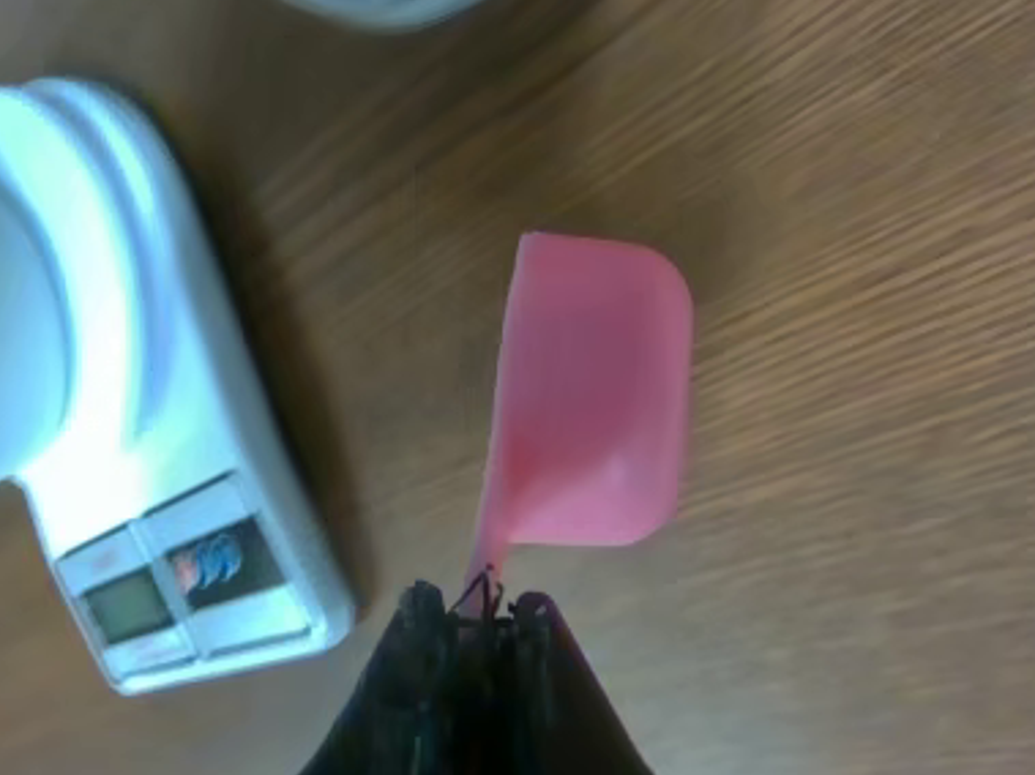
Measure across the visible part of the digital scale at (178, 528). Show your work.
Actual size ≈ 21.3 cm
Edges: (2, 88), (235, 671)
Apparent size = √((235 − 2)² + (671 − 88)²) = 628 px
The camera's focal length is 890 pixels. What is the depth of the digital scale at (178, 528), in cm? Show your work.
Distance = focal length × actual size / apparent size = 890 × 21.3 / 628 = 30.2 cm
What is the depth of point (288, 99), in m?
0.268
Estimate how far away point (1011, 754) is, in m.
0.168
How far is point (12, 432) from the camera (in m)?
0.272
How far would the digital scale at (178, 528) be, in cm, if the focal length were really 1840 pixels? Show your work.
Distance = focal length × actual size / apparent size = 1840 × 21.3 / 628 = 62.4 cm
